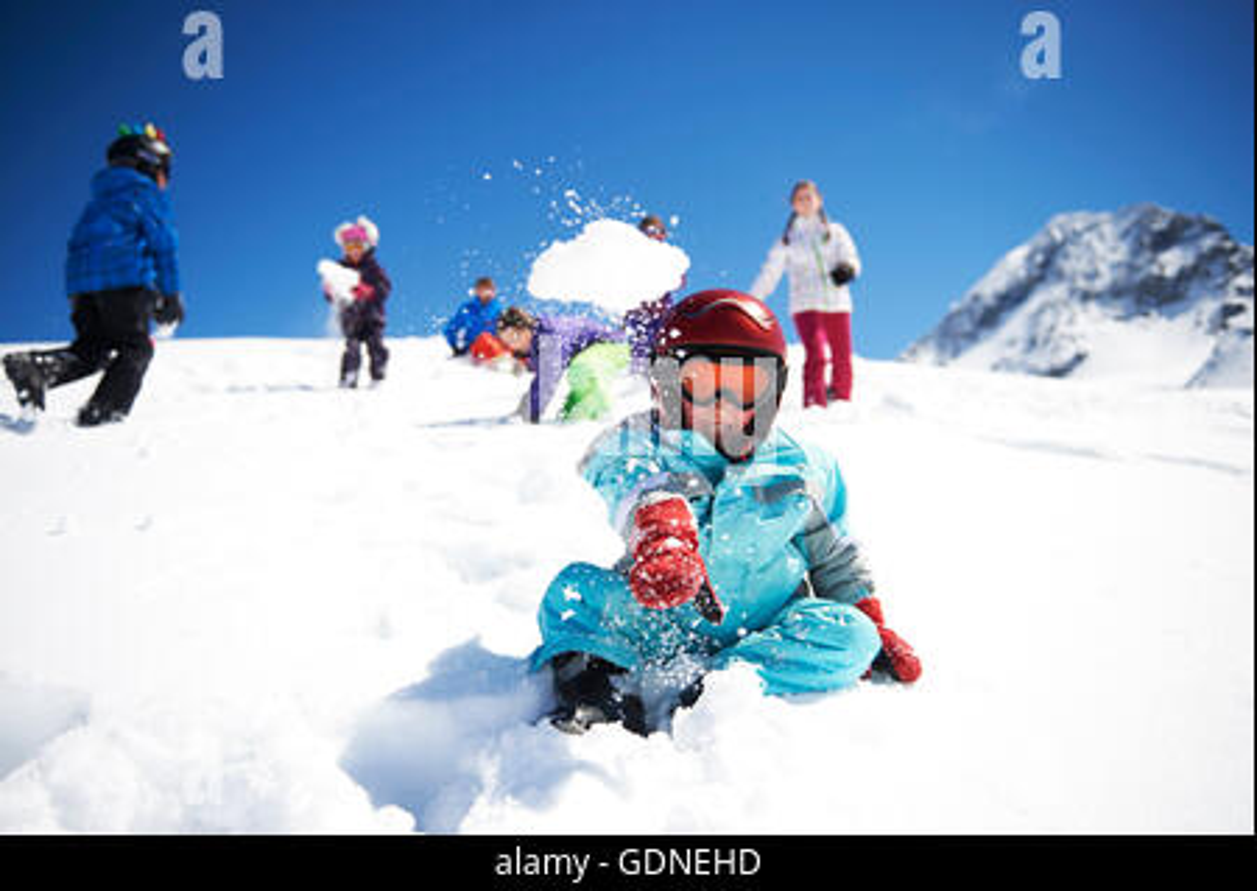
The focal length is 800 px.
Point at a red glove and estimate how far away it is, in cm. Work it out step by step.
Pixel: (669, 560)
Opposite edges: (649, 501), (710, 621)
Apparent span = sqrt((710 - 649)^2 + (621 - 501)^2) = 135 px
Physical span ≈ 18.2 cm
Depth = focal length * physical span / apparent span = 800 * 18.2 / 135 = 107.9 cm
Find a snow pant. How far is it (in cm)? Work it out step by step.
Pixel: (677, 635)
Opposite edges: (537, 615), (875, 654)
Apparent span = sqrt((875 - 537)^2 + (654 - 615)^2) = 340 px
Physical span ≈ 55.4 cm
Depth = focal length * physical span / apparent span = 800 * 55.4 / 340 = 130.4 cm
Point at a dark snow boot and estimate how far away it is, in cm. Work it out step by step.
Pixel: (593, 696)
Opposite edges: (551, 666), (646, 730)
Apparent span = sqrt((646 - 551)^2 + (730 - 666)^2) = 115 px
Physical span ≈ 17.6 cm
Depth = focal length * physical span / apparent span = 800 * 17.6 / 115 = 122.4 cm
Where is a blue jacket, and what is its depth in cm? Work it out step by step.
Pixel: (741, 515)
Opposite edges: (599, 439), (870, 587)
Apparent span = sqrt((870 - 599)^2 + (587 - 439)^2) = 309 px
Physical span ≈ 52.0 cm
Depth = focal length * physical span / apparent span = 800 * 52.0 / 309 = 134.6 cm
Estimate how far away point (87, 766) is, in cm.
96.0
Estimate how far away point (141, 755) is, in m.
0.991
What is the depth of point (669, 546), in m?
1.083
